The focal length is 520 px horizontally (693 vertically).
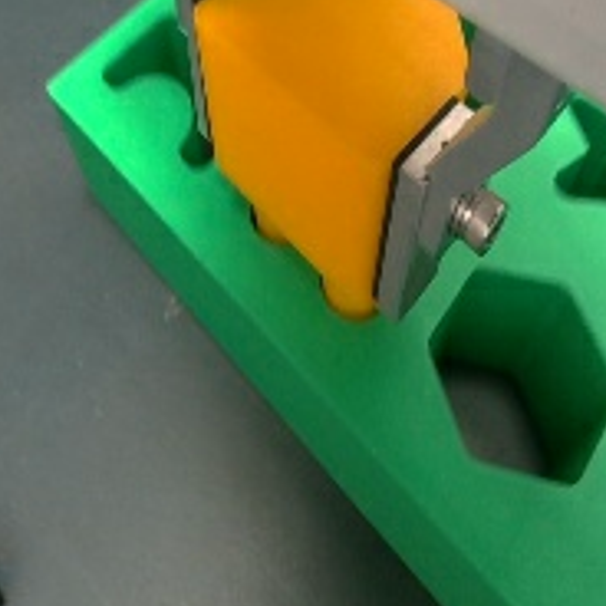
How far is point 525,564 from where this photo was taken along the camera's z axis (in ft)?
0.428

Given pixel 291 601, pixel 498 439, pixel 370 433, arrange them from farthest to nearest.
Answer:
pixel 498 439 → pixel 291 601 → pixel 370 433

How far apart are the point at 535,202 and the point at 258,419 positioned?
0.374 ft

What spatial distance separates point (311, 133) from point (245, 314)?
0.179 ft

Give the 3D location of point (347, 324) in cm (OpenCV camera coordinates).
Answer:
(1.3, 0.5, 15.7)

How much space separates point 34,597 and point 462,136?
0.176m

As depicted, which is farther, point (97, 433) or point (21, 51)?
point (21, 51)

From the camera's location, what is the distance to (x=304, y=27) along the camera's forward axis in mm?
133

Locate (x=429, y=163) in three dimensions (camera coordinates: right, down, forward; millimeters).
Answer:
(27, -22, 110)

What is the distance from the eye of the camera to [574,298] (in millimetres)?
159

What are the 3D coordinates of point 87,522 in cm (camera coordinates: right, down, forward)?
(-7.8, 6.0, 18.4)

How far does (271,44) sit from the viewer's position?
0.131 m

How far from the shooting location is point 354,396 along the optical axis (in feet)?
0.485

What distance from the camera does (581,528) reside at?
13.3 centimetres

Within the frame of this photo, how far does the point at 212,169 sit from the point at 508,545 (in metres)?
0.127

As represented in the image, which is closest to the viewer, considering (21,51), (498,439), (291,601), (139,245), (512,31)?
(512,31)

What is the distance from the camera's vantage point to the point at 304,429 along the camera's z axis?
0.590 ft

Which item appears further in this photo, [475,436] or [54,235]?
[54,235]

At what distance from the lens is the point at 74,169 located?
24.7cm

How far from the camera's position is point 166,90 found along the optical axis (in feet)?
0.644

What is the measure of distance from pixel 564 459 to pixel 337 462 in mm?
73
